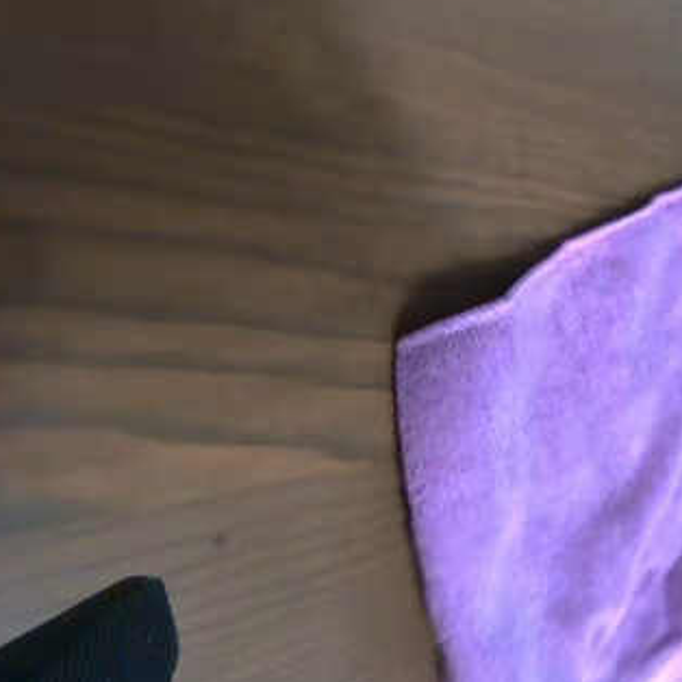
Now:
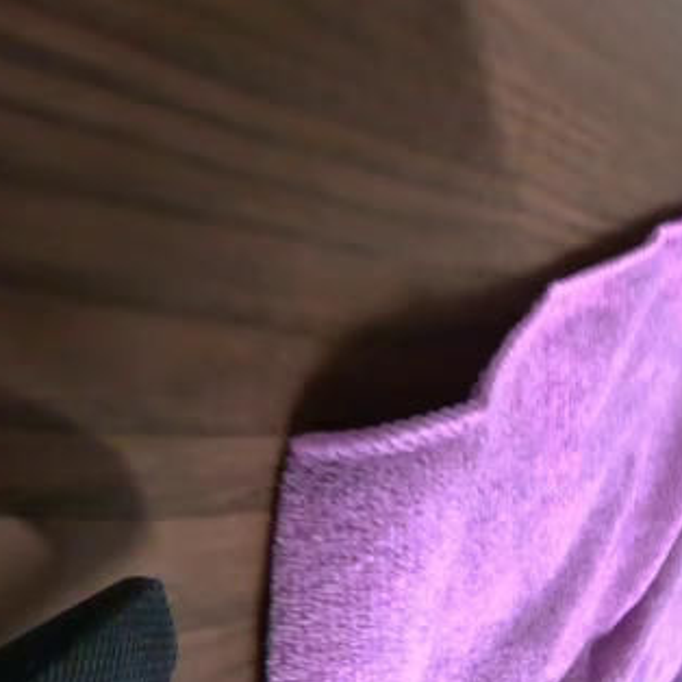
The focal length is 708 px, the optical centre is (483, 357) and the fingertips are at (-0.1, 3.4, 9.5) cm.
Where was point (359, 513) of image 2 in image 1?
[439, 371]
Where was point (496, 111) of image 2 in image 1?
[494, 136]
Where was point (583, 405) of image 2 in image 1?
[615, 329]
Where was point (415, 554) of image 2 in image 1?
[481, 396]
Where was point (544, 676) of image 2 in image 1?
[643, 560]
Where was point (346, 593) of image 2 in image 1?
[442, 423]
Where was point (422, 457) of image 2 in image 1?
[472, 333]
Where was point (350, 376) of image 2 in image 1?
[427, 307]
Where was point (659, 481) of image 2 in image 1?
out of view
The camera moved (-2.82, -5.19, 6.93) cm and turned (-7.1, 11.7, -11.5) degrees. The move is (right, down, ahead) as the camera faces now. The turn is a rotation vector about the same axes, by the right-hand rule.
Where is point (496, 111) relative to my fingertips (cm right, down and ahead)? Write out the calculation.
Same point in image 1: (494, 136)
Lens distortion: small
Corrected for the turn = (494, 136) rotated by (7.1, -11.7, 11.5) degrees = (402, 25)
Disparity in x = 402 - 496 = -94 px
Pixels from centre = 402 - 483 = -81 px
Depth = (focal length * move right - pixels from centre * move ahead) / disparity = (708 * (-2.82) - (-81) * 6.93) / (-94) = (-1996.56 - (-561.33)) / (-94) = -1435.23 / (-94) = 15.3 cm
Right of the camera = (x - centre x) * depth / focal length = (496 - 483) * 15.3 / 708 = 0.3 cm
Down from the camera = (y - centre y) * depth / focal length = (111 - 357) * 15.3 / 708 = -5.3 cm
From the fingertips = (right, down, depth) - fingertips = (0.3, -5.3, 15.3) - (-0.1, 3.4, 9.5) = (0.4, -8.7, 5.8) cm
Would the fingertips close on that exact spot? no
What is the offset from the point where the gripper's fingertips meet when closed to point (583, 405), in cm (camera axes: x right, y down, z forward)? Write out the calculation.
Same point in image 1: (615, 329)
Lens distortion: small
Corrected for the turn = (615, 329) rotated by (7.1, -11.7, 11.5) degrees = (482, 254)
Disparity in y = 254 - 405 = -151 px
Pixels from centre = 254 - 357 = -103 px
Depth = (focal length * move down - pixels from centre * move ahead) / disparity = (708 * (-5.19) - (-103) * 6.93) / (-151) = (-3674.52 - (-713.79)) / (-151) = -2960.73 / (-151) = 19.6 cm
Right of the camera = (x - centre x) * depth / focal length = (583 - 483) * 19.6 / 708 = 2.8 cm
Down from the camera = (y - centre y) * depth / focal length = (405 - 357) * 19.6 / 708 = 1.3 cm
From the fingertips = (right, down, depth) - fingertips = (2.8, 1.3, 19.6) - (-0.1, 3.4, 9.5) = (2.9, -2.1, 10.1) cm
Would the fingertips close on that exact spot? no
